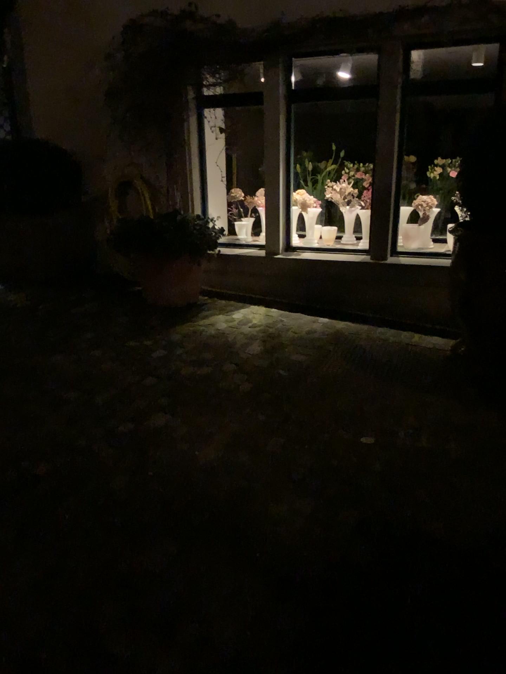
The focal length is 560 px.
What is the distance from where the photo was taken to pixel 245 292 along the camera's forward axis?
4.43 metres

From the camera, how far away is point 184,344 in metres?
3.49

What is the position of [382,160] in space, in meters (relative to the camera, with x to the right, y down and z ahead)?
(0.90, -1.17, 3.86)

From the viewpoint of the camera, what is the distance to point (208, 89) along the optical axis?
12.8 feet

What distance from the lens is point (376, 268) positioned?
160 inches

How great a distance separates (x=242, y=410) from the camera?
8.88 ft

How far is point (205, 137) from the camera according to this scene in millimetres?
3973

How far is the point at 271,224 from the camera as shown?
432cm

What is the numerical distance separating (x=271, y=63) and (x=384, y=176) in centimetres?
112

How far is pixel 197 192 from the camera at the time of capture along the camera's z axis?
4484 millimetres

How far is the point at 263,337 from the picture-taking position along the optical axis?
366cm

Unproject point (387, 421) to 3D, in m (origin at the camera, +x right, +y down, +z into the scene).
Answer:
(0.65, 0.44, 2.67)

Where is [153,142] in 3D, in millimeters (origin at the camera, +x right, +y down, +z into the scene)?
(-755, -1430, 4270)

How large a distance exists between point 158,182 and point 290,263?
1276mm
